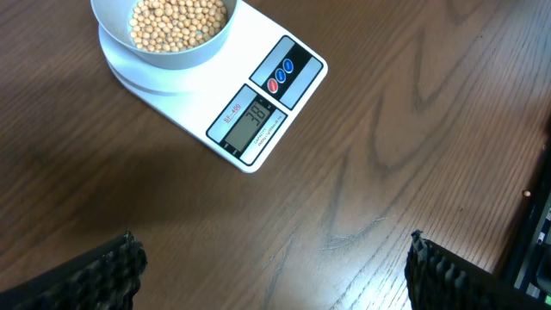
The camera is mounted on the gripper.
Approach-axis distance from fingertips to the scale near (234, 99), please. Approximately 20.5 centimetres
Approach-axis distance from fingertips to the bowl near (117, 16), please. Approximately 19.8 centimetres
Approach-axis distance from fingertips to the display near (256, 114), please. Approximately 20.1 centimetres
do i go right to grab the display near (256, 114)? Nope
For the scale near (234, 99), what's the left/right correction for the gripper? Left 4.3 centimetres
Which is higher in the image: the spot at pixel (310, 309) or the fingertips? The fingertips
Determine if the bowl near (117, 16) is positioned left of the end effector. Yep
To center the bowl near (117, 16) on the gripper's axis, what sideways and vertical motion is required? Left 14.0 centimetres and up 7.5 centimetres
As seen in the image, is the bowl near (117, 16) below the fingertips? Nope
